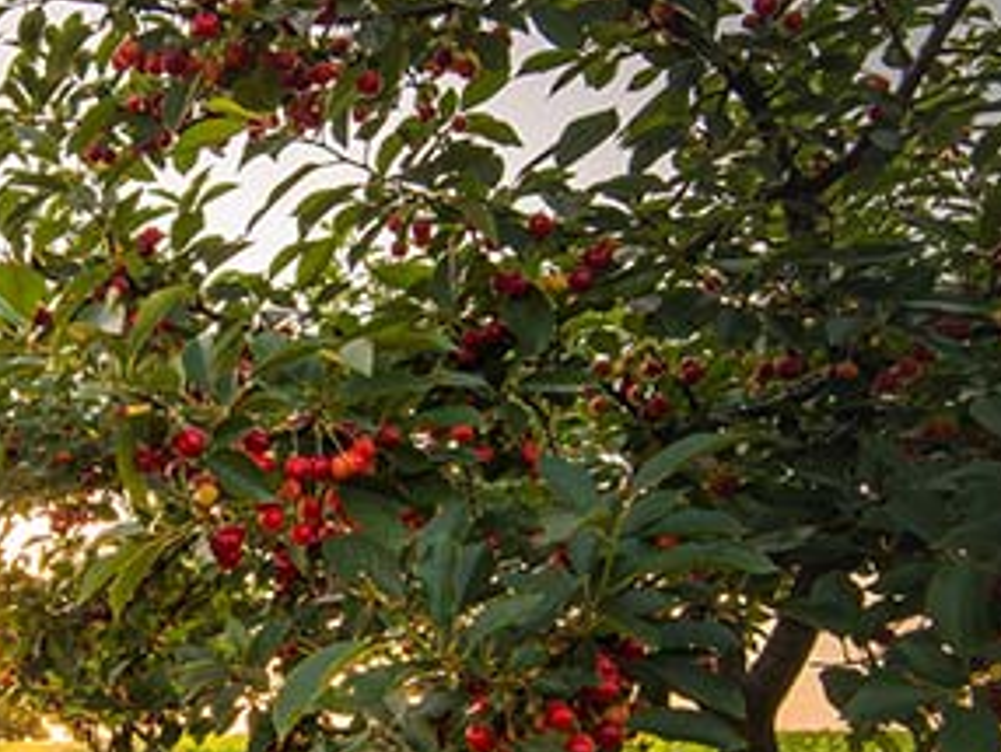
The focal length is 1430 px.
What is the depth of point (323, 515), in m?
1.26
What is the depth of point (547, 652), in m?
1.04
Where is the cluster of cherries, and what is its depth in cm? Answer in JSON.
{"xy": [222, 64], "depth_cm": 133.4}
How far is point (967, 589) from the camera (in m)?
0.98
